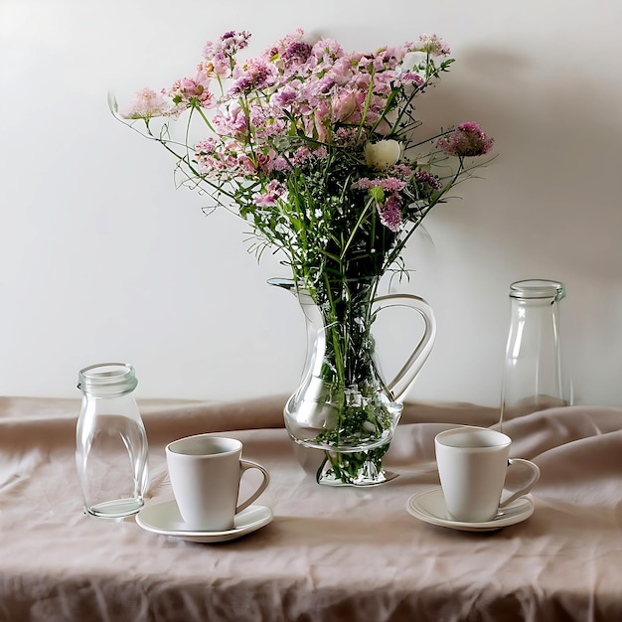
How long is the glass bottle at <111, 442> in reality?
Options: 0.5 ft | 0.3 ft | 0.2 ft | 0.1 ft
0.5 ft
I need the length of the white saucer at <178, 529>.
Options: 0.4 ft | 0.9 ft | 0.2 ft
0.4 ft
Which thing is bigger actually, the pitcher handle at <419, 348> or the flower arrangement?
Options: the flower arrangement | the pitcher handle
the flower arrangement
